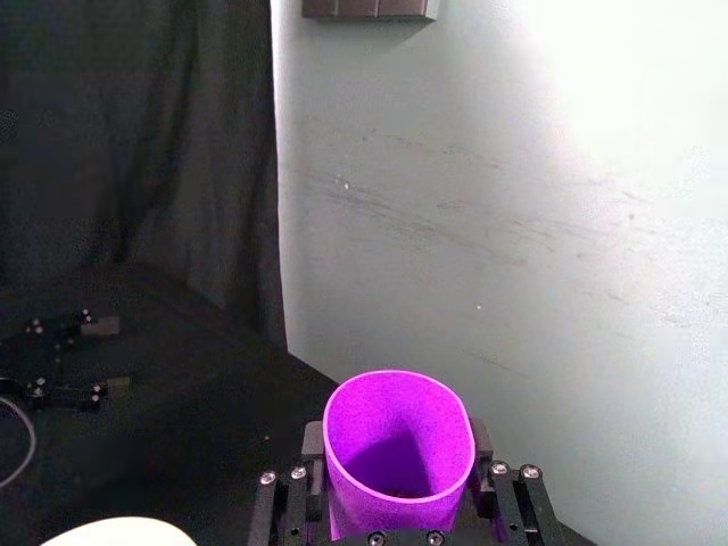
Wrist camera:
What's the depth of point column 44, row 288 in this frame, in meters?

Depth: 0.775 m.

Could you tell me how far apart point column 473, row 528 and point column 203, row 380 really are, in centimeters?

Roughly 36.5 cm in a straight line.

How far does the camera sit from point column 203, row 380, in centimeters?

Approximately 57.9 cm.

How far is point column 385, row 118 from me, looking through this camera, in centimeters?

Estimated at 80.4 cm.

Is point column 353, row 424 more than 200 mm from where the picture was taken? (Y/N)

N

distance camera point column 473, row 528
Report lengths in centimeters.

That's 42.4 cm.

